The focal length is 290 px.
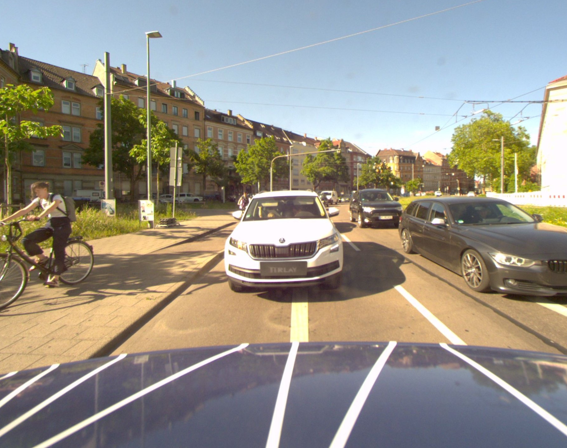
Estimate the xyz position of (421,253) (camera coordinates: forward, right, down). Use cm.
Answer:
(594, 290, 61)

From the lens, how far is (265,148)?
147ft

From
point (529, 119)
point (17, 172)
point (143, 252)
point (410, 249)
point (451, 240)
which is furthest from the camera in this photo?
point (17, 172)

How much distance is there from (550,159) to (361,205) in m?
34.8

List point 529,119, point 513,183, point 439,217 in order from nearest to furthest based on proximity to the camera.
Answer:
1. point 439,217
2. point 529,119
3. point 513,183

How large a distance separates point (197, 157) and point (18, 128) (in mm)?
26764

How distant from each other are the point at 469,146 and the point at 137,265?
215ft

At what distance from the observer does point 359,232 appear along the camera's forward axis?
38.6 ft

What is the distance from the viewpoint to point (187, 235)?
1177 centimetres

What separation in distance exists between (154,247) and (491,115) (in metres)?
67.8

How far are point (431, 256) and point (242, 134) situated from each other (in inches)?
2444

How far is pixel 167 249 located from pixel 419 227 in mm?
7200

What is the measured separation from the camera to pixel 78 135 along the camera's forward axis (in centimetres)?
4078

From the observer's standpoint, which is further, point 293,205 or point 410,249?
point 410,249

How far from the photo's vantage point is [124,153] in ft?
93.5

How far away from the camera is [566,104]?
27440 millimetres

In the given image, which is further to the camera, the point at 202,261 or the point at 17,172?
the point at 17,172

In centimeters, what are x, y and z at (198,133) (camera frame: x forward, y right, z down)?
(5474, -1625, -1753)

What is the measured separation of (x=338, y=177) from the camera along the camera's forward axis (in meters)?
57.5

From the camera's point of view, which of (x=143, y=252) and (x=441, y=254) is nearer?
(x=441, y=254)

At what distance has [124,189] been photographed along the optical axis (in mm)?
45862

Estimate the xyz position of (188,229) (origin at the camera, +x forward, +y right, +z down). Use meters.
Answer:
(13.72, -4.41, 0.22)

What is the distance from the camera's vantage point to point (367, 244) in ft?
30.1
